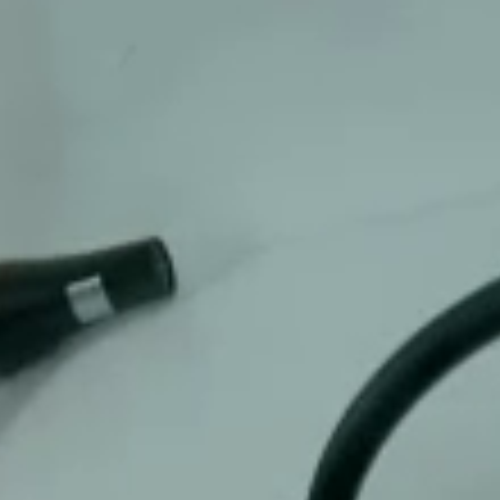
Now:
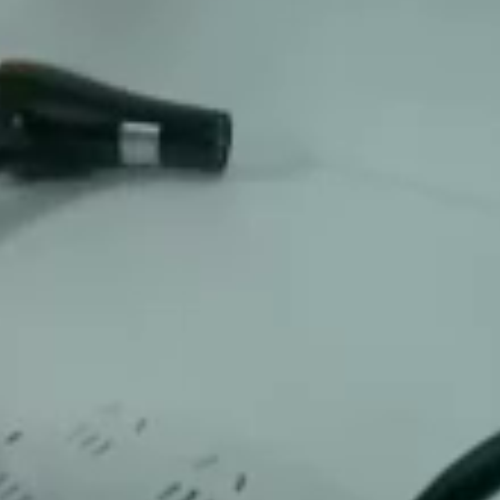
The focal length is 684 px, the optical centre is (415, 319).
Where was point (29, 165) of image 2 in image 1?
[1, 362]
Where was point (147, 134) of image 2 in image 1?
[92, 287]
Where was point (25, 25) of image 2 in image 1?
out of view
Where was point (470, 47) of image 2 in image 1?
[337, 83]
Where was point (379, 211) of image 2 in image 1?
[321, 267]
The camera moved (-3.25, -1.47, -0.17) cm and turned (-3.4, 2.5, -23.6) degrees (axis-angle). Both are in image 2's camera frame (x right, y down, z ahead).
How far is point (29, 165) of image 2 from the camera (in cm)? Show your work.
Same point in image 1: (1, 362)
Lens distortion: too large to triangulate
Estimated depth ≈ 47.0 cm
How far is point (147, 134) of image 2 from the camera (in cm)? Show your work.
Same point in image 1: (92, 287)
Lens distortion: too large to triangulate
Estimated depth ≈ 46.6 cm
